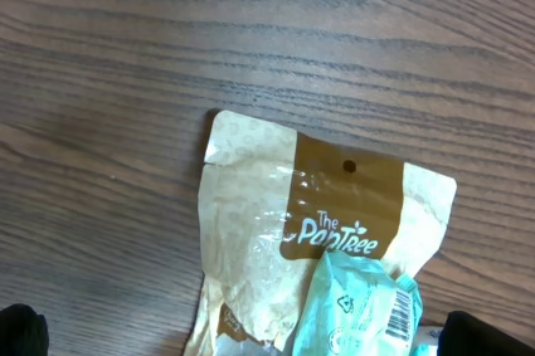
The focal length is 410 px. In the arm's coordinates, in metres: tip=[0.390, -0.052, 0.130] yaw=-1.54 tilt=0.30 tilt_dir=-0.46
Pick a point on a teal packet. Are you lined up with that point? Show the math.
Teal packet: pixel (361, 313)
Where the gripper would land: (205, 212)
Offset right in the image ~ 0.076 m
Offset up in the image ~ -0.048 m
Image right, in the arm's axes = (cos(yaw), sin(yaw)) = (cos(-1.54), sin(-1.54)) = (0.031, -1.000)
Image up, in the arm's axes = (-sin(yaw), cos(yaw)) = (1.000, 0.031)
Move = offset right * image right + offset up * image up = 0.076 * (0.031, -1.000) + (-0.048) * (1.000, 0.031) = (-0.046, -0.077) m
Target = tip + move = (0.390, -0.052) + (-0.046, -0.077) = (0.344, -0.129) m
Length of the move = sqrt((-0.046)**2 + (-0.077)**2) = 0.090 m
Lined up (within 0.02 m)? 0.090 >= 0.02, so no
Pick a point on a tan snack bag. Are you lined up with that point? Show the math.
Tan snack bag: pixel (304, 195)
Where the gripper would land: (205, 212)
Offset right in the image ~ 0.047 m
Offset up in the image ~ 0.009 m
Image right, in the arm's axes = (cos(yaw), sin(yaw)) = (cos(-1.54), sin(-1.54)) = (0.031, -1.000)
Image up, in the arm's axes = (-sin(yaw), cos(yaw)) = (1.000, 0.031)
Move = offset right * image right + offset up * image up = 0.047 * (0.031, -1.000) + 0.009 * (1.000, 0.031) = (0.010, -0.047) m
Target = tip + move = (0.390, -0.052) + (0.010, -0.047) = (0.400, -0.099) m
Length of the move = sqrt(0.010**2 + (-0.047)**2) = 0.048 m
Lined up (within 0.02 m)? 0.048 >= 0.02, so no
